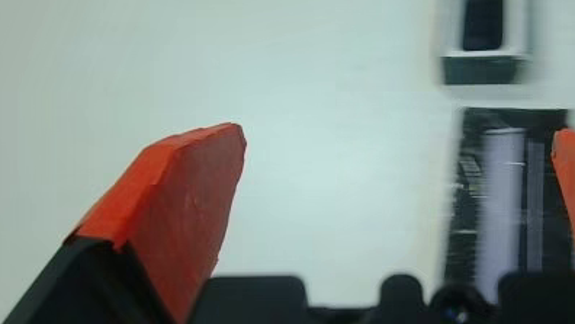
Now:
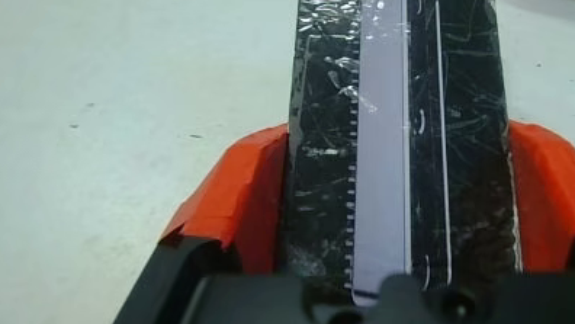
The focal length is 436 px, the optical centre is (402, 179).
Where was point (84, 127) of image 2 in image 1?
[319, 79]
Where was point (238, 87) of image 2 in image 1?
[381, 36]
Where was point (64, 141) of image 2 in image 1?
[314, 88]
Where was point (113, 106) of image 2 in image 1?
[326, 65]
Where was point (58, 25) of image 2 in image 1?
[282, 30]
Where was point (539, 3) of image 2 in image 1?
out of view
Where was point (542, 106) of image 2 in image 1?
out of view
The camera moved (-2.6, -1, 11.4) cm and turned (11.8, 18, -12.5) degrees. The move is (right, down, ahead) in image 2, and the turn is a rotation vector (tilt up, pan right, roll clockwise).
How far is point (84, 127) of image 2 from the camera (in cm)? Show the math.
Same point in image 1: (319, 79)
Lens distortion: small
With the camera's turn undone = (319, 79) rotated by (-11.8, -18, 12.5) degrees = (185, 132)
Parallax in x = 185 - 84 = 101 px
Pixels from centre = 185 - 402 = -217 px
Depth = (focal length × move right - pixels from centre × move ahead) / parallax = (436 × (-2.6) - (-217) × 11.4) / 101 = (-1133.6 - (-2473.8)) / 101 = 1340.2 / 101 = 13.3 cm
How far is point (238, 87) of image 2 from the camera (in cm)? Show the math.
Same point in image 1: (381, 36)
Lens distortion: small
With the camera's turn undone = (381, 36) rotated by (-11.8, -18, 12.5) degrees = (265, 109)
Parallax in x = 265 - 238 = 27 px
Pixels from centre = 265 - 402 = -137 px
Depth = (focal length × move right - pixels from centre × move ahead) / parallax = (436 × (-2.6) - (-137) × 11.4) / 27 = (-1133.6 - (-1561.8)) / 27 = 428.2 / 27 = 15.9 cm
